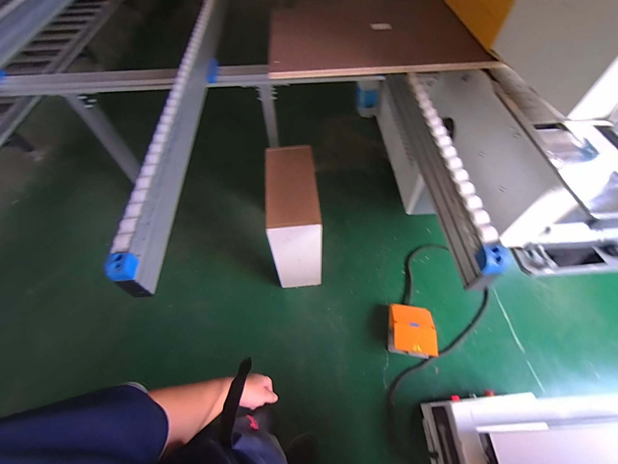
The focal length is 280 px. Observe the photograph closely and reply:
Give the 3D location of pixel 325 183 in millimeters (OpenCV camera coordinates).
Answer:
(110, -317, 1863)

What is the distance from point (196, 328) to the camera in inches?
52.84

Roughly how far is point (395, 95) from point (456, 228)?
0.576 meters

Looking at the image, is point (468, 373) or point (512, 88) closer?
point (512, 88)

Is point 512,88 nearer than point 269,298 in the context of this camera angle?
Yes

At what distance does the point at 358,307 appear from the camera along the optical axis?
4.521ft

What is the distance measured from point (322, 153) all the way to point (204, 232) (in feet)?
3.146

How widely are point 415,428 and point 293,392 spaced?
49.6cm

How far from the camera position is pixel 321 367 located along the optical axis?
4.106 feet

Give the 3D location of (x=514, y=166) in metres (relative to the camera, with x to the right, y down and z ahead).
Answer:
(0.550, -0.176, 0.761)

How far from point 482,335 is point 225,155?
1614 mm

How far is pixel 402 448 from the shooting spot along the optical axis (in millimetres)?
1087

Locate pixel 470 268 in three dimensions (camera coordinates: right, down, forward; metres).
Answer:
(0.327, 0.074, 0.575)

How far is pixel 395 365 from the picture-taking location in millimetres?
1225

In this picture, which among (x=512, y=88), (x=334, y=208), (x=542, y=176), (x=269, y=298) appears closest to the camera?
(x=542, y=176)

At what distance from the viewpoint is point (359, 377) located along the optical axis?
120.9 cm

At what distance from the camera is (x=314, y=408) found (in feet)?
3.801

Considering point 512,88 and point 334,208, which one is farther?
point 334,208

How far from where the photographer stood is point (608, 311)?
1.300 m

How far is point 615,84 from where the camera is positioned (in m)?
0.562

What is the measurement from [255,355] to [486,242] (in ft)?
3.555

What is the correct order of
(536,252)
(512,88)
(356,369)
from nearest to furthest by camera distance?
(512,88) → (536,252) → (356,369)

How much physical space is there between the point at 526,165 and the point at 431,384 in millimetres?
917
